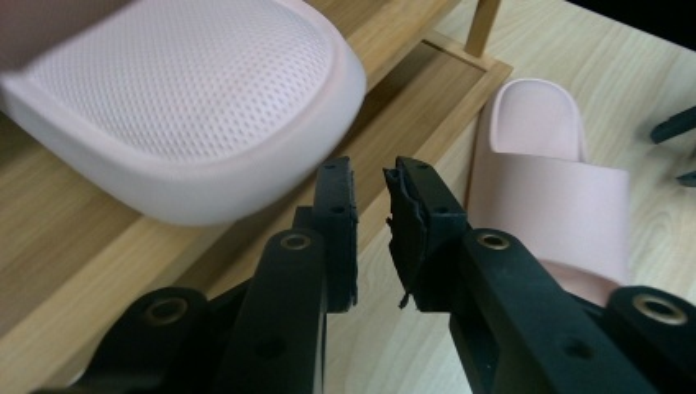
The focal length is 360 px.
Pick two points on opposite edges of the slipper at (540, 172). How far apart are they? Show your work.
True size ~ 14.3 cm
Edge pixels: (480, 131), (627, 233)
Apparent size = sqrt((627 - 480)**2 + (233 - 131)**2) = 179 px
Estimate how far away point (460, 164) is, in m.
0.339
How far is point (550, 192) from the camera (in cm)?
24.6
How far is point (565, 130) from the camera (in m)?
0.317
